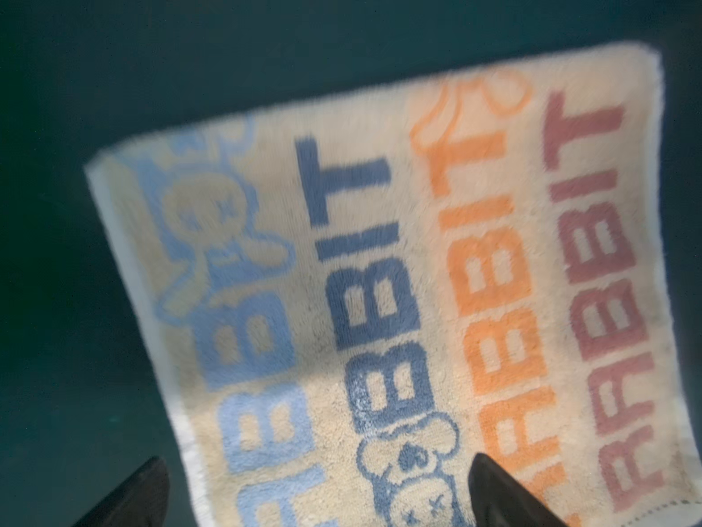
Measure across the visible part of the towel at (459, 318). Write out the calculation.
Actual size ≈ 27.3 cm
Edges: (153, 368), (666, 285)
Size in pixels = √((666 − 153)² + (368 − 285)²) = 520 px
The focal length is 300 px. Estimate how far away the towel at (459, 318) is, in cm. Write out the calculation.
Depth = focal length × actual size / size in pixels = 300 × 27.3 / 520 = 15.8 cm
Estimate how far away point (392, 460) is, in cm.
15.0
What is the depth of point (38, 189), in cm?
12.7
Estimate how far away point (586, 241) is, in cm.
16.0
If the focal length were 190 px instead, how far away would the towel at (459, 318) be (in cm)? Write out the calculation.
Depth = focal length × actual size / size in pixels = 190 × 27.3 / 520 = 10.0 cm
